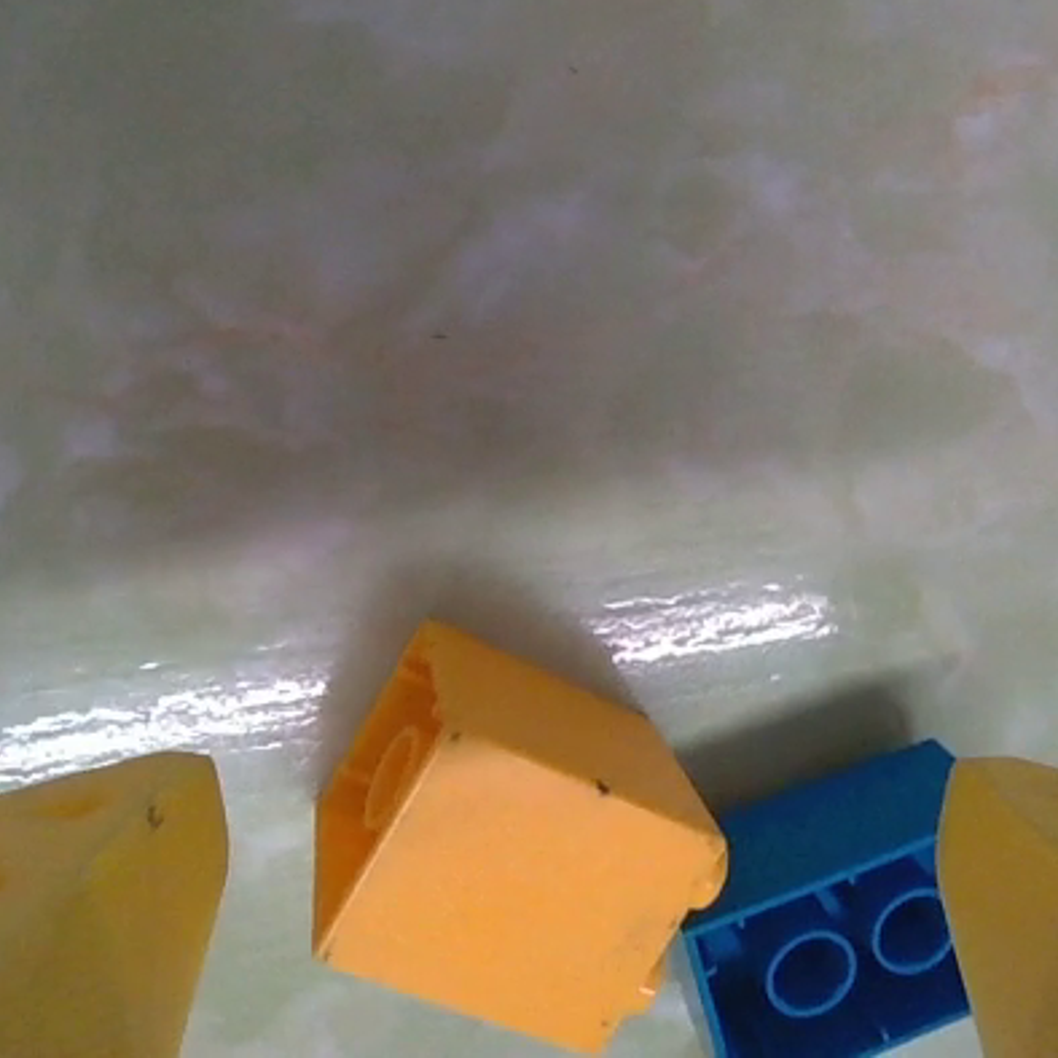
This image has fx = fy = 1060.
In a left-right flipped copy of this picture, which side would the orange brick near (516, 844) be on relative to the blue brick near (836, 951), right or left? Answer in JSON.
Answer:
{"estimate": "right"}
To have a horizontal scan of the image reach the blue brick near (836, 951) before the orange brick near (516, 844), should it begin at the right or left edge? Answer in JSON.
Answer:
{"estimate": "right"}
